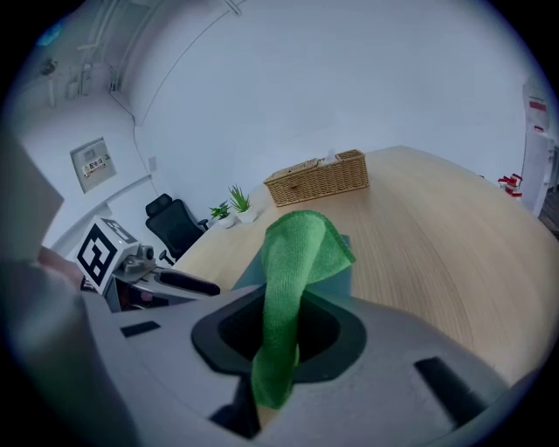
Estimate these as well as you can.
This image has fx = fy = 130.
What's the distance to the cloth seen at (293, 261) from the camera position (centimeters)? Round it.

About 9 cm.

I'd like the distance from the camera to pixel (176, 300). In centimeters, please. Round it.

About 11 cm.

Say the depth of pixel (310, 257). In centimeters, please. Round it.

About 9 cm.

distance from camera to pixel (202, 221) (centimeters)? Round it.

About 140 cm.

